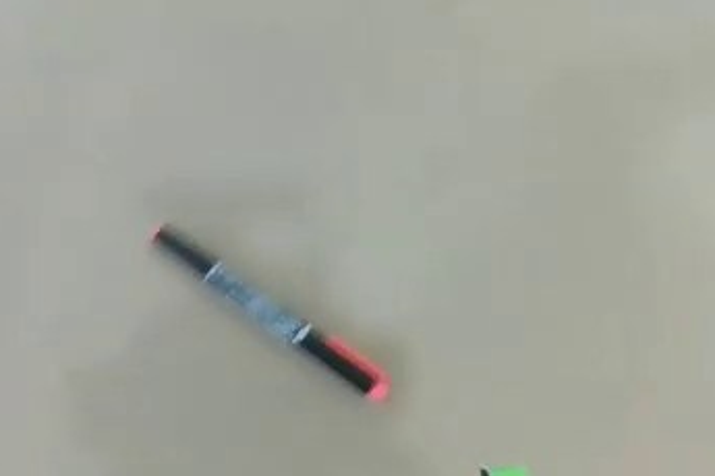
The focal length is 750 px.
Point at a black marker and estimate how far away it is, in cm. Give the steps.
Pixel: (284, 323)
Endpoints: (153, 235), (387, 392)
Apparent size = √((387 - 153)² + (392 - 235)²) = 282 px
Physical size ≈ 13.6 cm
Depth = focal length · physical size / apparent size = 750 · 13.6 / 282 = 36.2 cm
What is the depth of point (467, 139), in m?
0.358
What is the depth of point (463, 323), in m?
0.362
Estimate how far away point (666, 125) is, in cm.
35.2
